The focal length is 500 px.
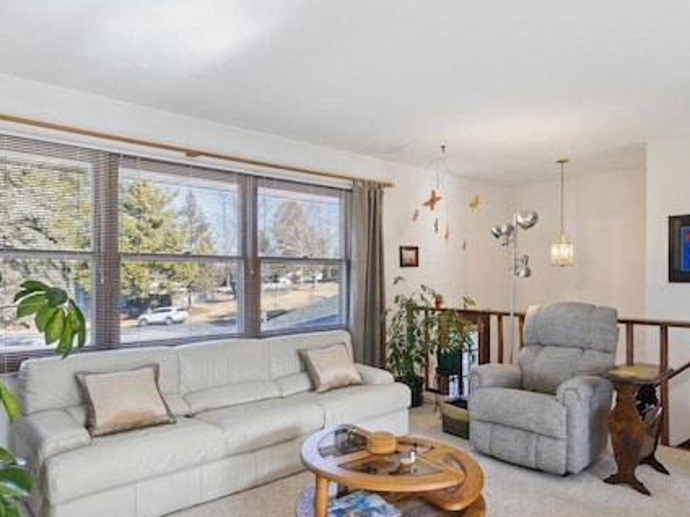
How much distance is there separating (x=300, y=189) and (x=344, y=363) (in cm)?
171

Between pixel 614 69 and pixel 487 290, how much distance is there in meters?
3.81

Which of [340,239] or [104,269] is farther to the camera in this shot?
[340,239]

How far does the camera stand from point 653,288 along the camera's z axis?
14.2 ft

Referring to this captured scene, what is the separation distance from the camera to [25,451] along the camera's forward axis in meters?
2.80

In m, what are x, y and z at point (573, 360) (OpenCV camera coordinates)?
(1.63, 0.73, 3.38)

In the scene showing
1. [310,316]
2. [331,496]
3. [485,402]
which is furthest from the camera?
[310,316]

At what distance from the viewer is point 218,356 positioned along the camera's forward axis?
12.1 feet

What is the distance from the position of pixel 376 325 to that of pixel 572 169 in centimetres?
293

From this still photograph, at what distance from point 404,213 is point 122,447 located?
11.8ft

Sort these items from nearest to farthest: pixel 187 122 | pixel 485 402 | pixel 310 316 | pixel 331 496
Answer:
pixel 331 496, pixel 485 402, pixel 187 122, pixel 310 316

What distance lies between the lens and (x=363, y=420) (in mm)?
3579

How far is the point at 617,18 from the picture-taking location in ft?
7.49

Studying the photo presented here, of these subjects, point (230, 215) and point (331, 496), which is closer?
point (331, 496)

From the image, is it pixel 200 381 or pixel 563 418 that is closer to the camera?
pixel 563 418

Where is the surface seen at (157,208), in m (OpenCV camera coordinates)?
(-1.40, -0.37, 3.98)

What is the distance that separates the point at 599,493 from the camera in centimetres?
270

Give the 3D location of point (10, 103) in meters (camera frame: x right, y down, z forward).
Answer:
(-2.04, -0.95, 3.38)

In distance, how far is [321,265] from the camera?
4860 millimetres

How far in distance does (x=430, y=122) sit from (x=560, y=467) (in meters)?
2.66

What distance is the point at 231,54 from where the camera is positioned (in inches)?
114

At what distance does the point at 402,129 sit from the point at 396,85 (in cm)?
93

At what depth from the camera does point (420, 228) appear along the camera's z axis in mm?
5535
